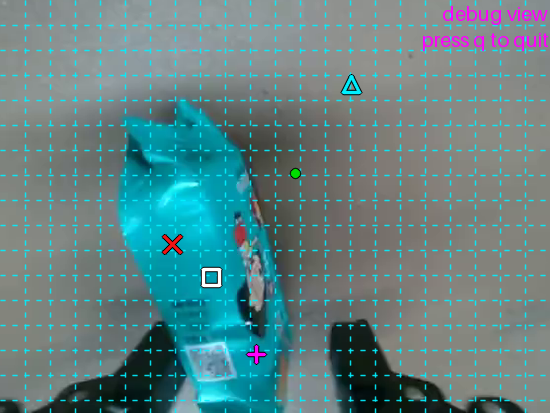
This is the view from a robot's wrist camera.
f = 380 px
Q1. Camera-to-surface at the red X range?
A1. I'd estimate 4.2 in.

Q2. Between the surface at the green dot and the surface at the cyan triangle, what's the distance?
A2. Around 1.7 in.

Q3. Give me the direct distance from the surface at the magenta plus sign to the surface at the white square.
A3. roughly 1.3 in

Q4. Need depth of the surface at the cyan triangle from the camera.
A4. 6.2 in or so.

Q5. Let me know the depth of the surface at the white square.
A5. The camera is 4.4 in from the surface at the white square.

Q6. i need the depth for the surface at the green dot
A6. 6.5 in, roughly.

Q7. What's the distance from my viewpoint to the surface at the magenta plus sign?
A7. It's about 4.9 in away.

